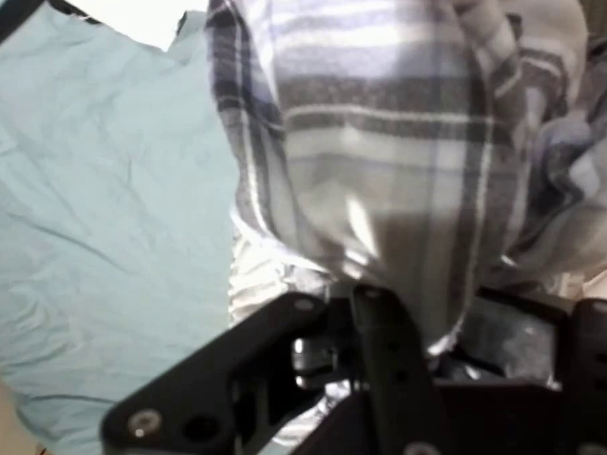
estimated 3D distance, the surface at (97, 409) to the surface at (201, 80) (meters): 1.080
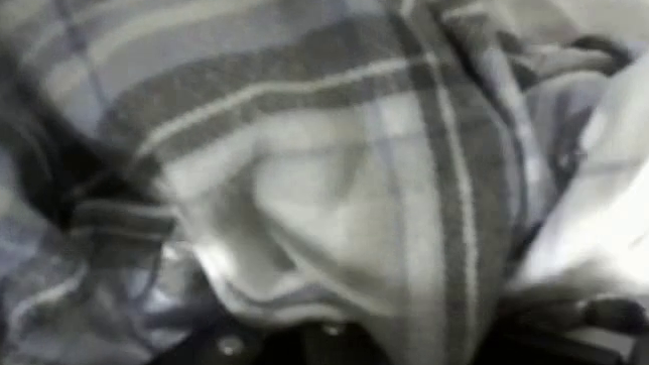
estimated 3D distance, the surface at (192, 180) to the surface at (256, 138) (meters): 0.012
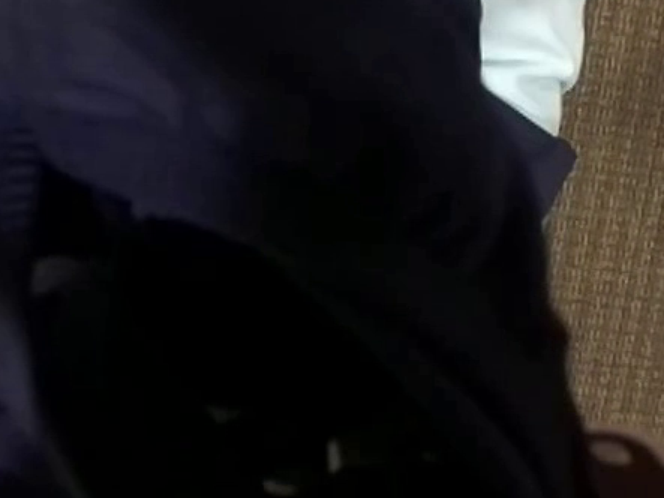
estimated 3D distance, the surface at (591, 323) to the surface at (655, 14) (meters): 0.388
